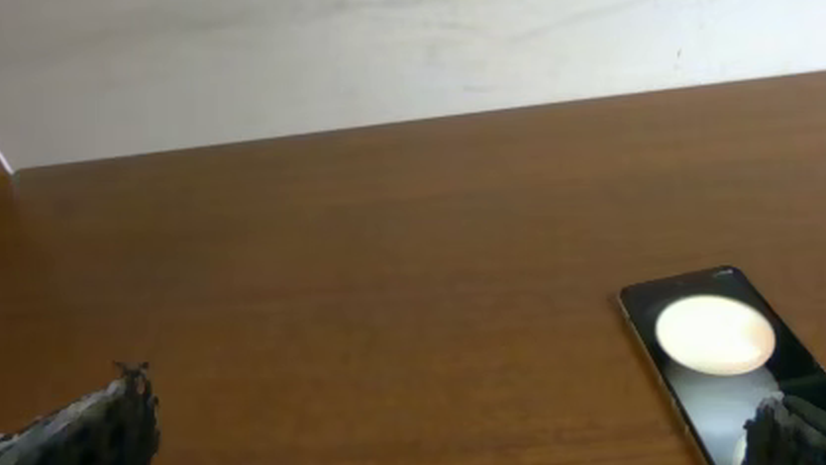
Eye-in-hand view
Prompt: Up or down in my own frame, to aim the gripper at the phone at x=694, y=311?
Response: down

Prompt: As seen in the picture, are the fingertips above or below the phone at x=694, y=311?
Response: below

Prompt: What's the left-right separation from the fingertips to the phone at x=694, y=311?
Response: 124 millimetres right

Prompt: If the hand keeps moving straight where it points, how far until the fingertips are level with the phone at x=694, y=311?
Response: 214 millimetres

